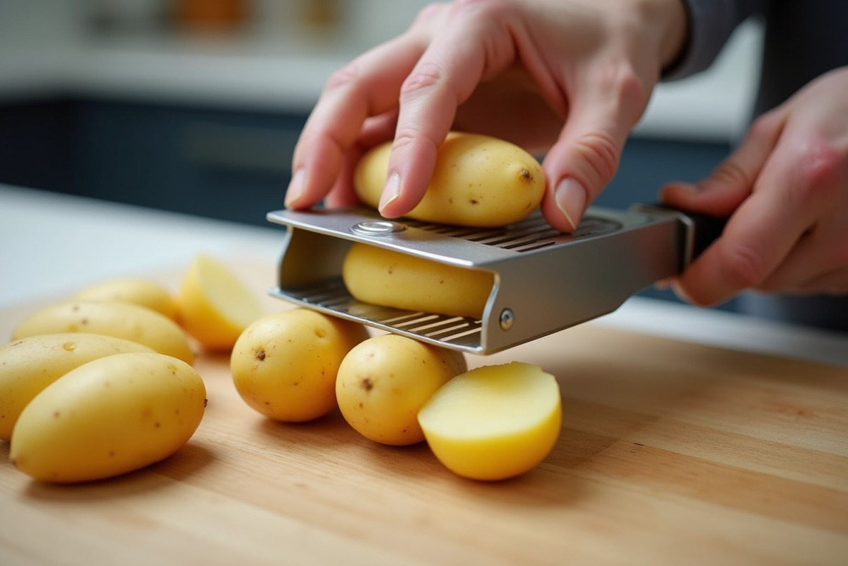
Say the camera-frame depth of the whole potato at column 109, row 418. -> 416 millimeters
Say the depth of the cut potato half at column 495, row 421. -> 420 millimeters
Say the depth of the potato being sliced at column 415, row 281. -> 476 millimeters
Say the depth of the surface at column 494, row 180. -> 470 millimeters
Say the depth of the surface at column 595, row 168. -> 501 millimeters
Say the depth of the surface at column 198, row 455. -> 450 millimeters
